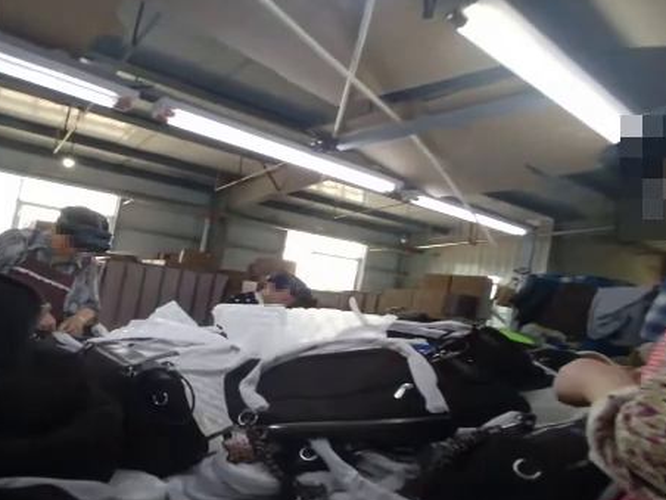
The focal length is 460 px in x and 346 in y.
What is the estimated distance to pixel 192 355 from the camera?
2.259ft

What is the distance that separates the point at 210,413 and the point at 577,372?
0.564 m

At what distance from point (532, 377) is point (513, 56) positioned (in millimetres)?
828

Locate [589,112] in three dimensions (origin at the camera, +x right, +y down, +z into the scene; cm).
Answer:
(51.3, -37.5, 116.6)

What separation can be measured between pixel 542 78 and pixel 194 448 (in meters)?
1.096

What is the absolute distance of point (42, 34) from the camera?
42.09 inches

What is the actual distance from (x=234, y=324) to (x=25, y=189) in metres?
5.997

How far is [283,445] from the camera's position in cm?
61.5

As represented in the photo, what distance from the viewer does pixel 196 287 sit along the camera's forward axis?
4.910m

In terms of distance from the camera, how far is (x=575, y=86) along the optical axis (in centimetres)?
110.0

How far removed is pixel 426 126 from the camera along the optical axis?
169.8cm

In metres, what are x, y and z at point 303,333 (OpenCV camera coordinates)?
(-0.071, 0.256, 1.059)

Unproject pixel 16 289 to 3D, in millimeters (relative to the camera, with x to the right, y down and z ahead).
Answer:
(-371, 59, 470)

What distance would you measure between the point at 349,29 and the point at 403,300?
6.177 metres

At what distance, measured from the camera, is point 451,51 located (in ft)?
3.898

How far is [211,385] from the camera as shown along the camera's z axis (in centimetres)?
84.5

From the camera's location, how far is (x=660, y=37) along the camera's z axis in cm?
99.4
